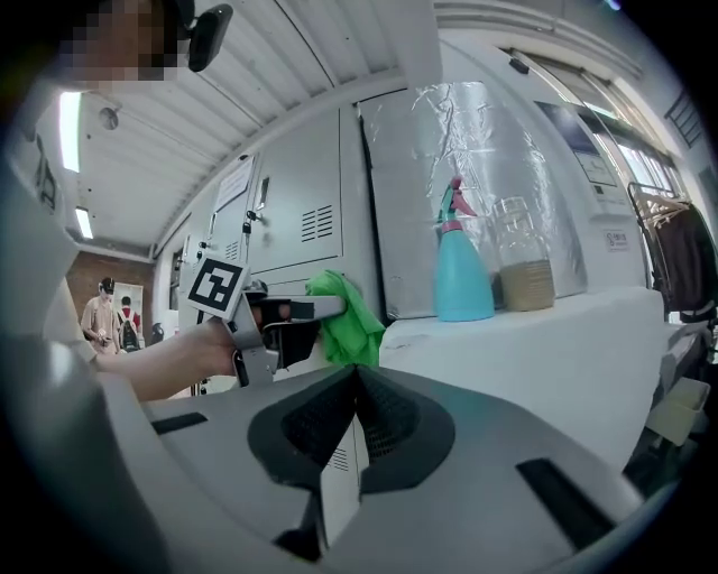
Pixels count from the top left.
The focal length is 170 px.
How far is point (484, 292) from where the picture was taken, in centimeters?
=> 19.7 cm
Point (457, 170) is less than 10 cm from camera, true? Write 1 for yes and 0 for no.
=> 0
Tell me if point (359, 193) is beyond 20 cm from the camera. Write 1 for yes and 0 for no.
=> 1
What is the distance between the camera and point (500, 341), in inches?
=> 5.4 in
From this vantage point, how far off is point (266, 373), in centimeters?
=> 16.3 cm
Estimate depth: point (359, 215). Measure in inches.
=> 10.9 in
